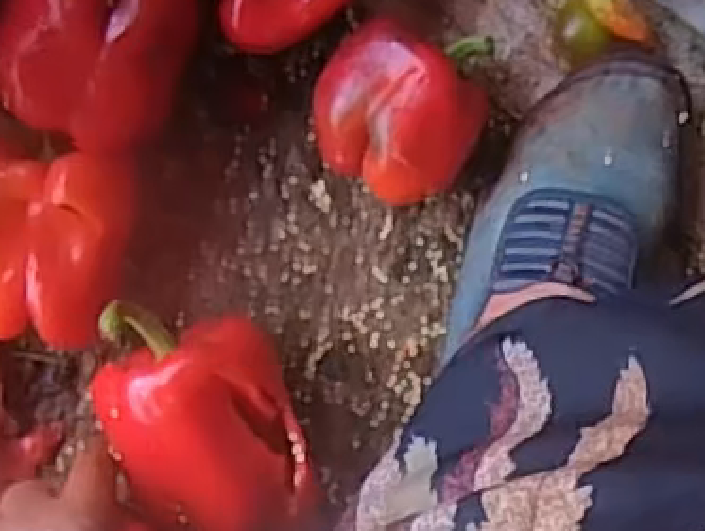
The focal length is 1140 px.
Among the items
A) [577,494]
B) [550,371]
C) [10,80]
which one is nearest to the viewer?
[577,494]

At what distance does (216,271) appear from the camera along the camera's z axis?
2.047 ft

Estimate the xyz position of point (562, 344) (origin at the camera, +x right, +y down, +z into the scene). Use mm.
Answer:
(49, 18, 262)

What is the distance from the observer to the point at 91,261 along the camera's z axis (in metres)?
0.568

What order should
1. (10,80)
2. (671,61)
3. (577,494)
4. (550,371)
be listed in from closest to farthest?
(577,494) < (550,371) < (10,80) < (671,61)

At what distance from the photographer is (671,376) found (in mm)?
231

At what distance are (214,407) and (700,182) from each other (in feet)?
0.925

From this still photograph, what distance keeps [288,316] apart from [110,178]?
0.123 m

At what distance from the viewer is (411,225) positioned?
614 mm

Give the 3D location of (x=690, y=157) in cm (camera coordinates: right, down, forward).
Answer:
(18.1, -5.8, 60.2)

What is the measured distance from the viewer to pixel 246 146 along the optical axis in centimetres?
61.8

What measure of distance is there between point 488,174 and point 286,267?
0.393ft

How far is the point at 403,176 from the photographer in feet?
1.809

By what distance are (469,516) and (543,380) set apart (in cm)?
4.4

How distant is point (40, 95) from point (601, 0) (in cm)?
27.8

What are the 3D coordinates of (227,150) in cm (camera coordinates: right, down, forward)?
(-6.6, -6.1, 61.8)

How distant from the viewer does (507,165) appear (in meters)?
0.605

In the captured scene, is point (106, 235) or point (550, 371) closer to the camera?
point (550, 371)

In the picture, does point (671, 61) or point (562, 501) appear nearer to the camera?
point (562, 501)

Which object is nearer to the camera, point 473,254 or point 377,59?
point 377,59

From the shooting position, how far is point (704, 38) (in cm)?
58.9

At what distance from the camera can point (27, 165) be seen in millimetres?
553

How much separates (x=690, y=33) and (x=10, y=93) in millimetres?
338
